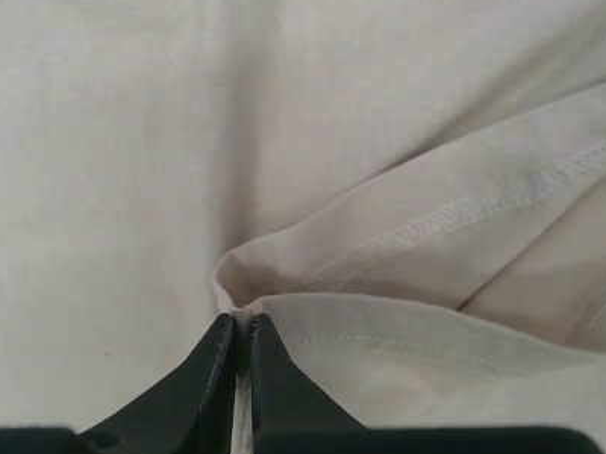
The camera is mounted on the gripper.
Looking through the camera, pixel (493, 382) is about 18.3 cm away.
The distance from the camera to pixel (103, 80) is 18.1 cm.
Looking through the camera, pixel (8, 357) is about 19.9 cm away.
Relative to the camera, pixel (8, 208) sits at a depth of 19.1 cm.
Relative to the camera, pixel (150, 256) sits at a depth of 18.8 cm.
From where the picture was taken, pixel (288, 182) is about 18.1 cm away.
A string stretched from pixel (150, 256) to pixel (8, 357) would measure 6.6 cm.
